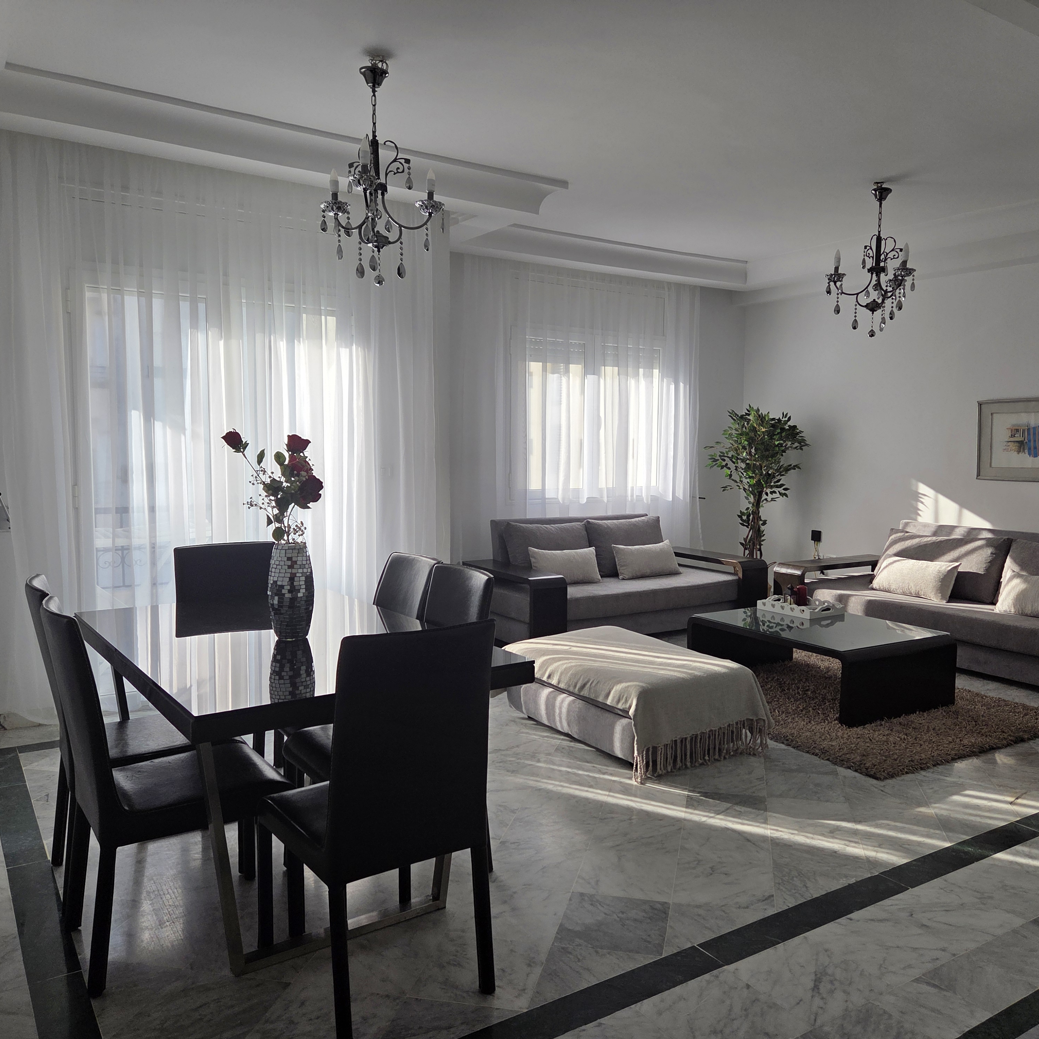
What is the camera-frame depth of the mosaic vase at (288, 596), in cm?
285.1
